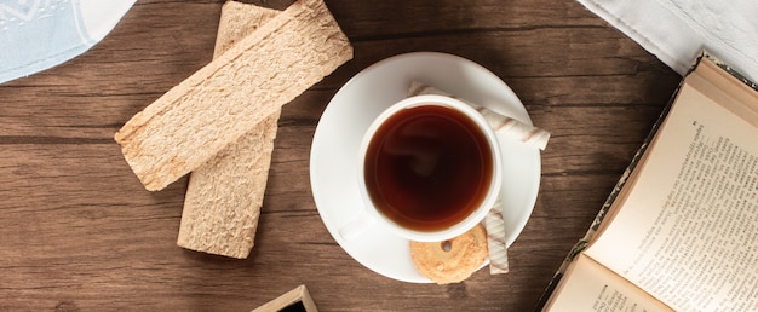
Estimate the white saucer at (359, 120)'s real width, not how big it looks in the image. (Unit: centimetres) Something like 14.5 centimetres.
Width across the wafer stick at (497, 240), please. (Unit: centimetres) 1.1 centimetres
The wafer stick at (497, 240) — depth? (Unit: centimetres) That's 71.7 centimetres.
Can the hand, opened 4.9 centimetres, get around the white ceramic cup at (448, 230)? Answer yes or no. No.
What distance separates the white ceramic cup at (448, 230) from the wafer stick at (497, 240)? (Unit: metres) About 0.036 metres.
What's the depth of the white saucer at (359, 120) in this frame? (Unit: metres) I'd estimate 0.731 metres.
